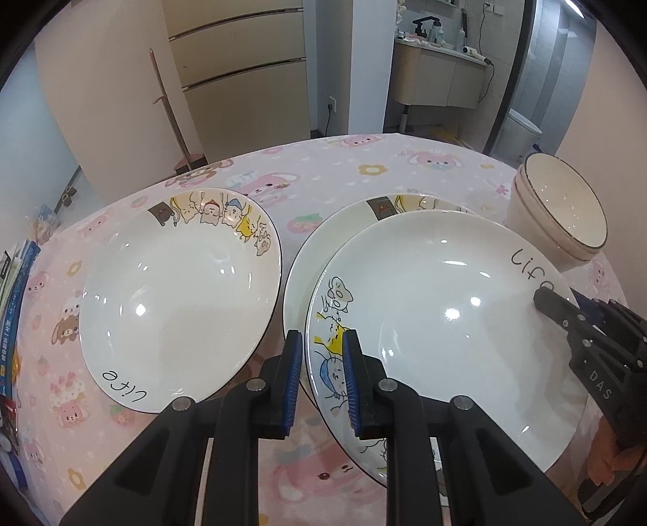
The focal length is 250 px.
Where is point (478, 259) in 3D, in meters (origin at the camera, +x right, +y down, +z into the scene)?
(0.129, -0.011, 0.177)

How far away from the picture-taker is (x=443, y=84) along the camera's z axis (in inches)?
42.10

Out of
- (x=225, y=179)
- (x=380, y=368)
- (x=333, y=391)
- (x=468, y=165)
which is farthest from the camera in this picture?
(x=468, y=165)

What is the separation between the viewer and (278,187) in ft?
0.841

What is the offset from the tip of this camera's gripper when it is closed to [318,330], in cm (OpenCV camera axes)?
(-0.2, -0.3, 0.6)

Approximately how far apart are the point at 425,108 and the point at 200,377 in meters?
2.313

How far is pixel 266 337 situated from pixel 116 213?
0.975 ft

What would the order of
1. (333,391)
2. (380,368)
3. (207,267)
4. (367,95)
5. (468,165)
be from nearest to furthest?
(380,368)
(333,391)
(207,267)
(468,165)
(367,95)

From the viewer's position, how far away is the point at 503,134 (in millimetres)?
1542

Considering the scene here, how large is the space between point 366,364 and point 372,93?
140.4 centimetres

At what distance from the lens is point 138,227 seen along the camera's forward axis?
0.204 meters

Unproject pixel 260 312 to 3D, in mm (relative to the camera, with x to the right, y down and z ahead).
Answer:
(-43, 27, 166)

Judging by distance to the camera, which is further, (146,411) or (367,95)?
(367,95)

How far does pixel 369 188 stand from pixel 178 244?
0.208 meters

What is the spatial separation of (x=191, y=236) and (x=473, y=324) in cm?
26.4

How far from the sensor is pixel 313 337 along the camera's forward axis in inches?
5.21

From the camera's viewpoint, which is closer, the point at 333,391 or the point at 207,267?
the point at 333,391

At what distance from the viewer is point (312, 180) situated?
26.3 cm

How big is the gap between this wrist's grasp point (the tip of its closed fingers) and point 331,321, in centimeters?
1.7

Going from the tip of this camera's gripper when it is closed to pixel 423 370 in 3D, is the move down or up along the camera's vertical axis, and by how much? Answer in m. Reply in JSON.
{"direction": "down", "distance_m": 0.030}

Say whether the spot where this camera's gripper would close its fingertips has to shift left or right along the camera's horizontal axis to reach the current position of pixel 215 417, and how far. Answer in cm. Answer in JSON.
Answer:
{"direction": "left", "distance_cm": 3.4}

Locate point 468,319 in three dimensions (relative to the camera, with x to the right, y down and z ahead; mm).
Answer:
(111, 36, 165)

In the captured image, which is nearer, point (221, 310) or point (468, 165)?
point (221, 310)

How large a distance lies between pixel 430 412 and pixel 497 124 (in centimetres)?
218.3

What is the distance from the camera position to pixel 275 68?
738 millimetres

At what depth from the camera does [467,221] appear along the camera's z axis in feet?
0.577

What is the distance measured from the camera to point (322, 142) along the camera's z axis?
311 mm
